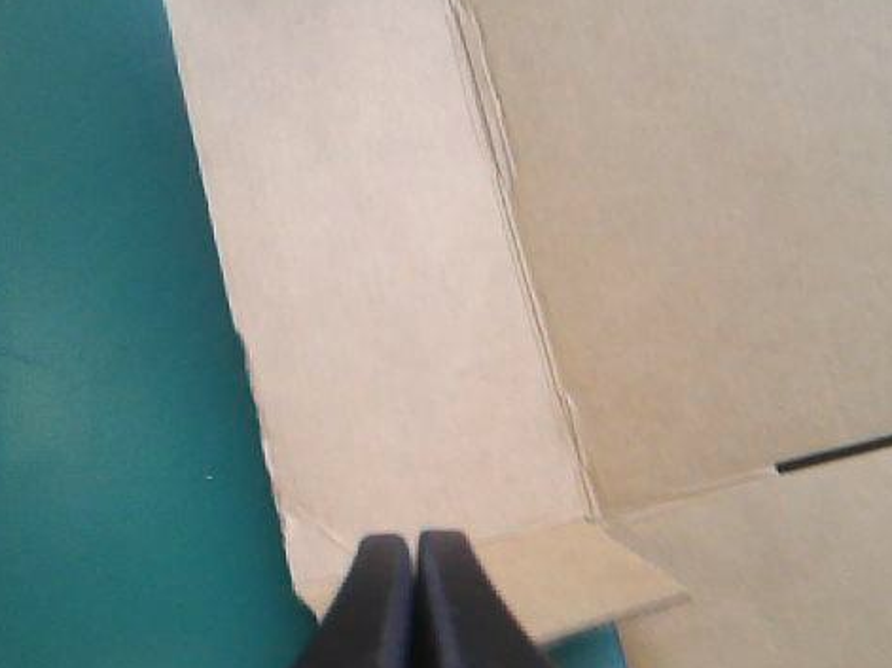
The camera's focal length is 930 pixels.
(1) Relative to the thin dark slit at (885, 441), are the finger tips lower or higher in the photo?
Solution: lower
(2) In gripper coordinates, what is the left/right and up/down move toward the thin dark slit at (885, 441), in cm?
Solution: right: 15.3 cm; down: 6.1 cm
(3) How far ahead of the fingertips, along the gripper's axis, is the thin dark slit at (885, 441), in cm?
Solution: 17.1 cm
